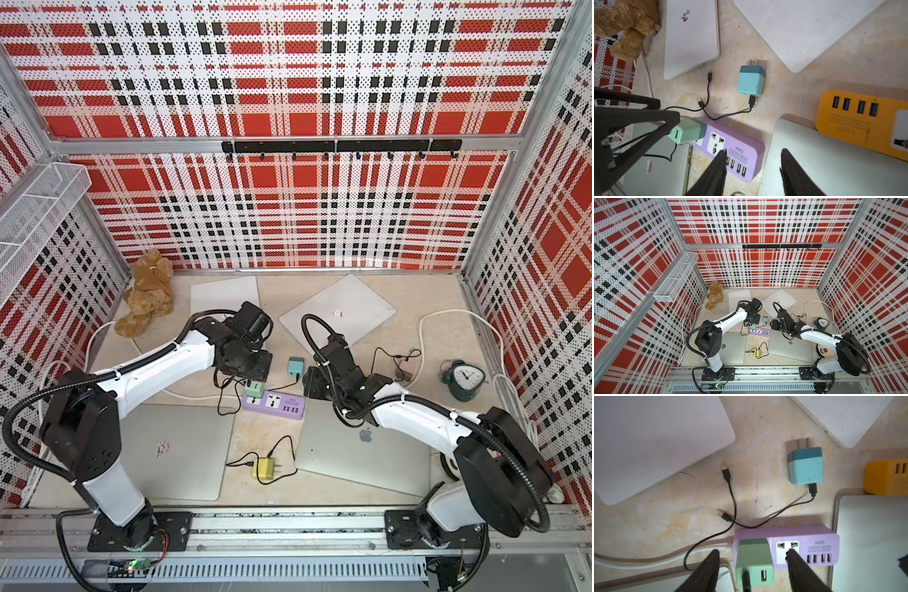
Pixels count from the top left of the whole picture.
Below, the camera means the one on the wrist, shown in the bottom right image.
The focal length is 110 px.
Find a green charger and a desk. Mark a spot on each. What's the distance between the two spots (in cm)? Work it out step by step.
Green charger: at (754, 562), depth ≈ 11.4 cm
Desk: at (670, 514), depth ≈ 18.1 cm
Offset across the image ≈ 14.0 cm
Depth offset = 18.1 − 11.4 = 6.7 cm
Straight-line distance = √(offset across the image² + depth offset²) = √(14.0² + 6.7²) = 15.5 cm
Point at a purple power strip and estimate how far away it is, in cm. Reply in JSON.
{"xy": [815, 540], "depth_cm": 15.9}
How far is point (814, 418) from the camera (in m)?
0.160
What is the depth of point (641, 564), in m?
0.187
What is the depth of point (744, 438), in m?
0.169
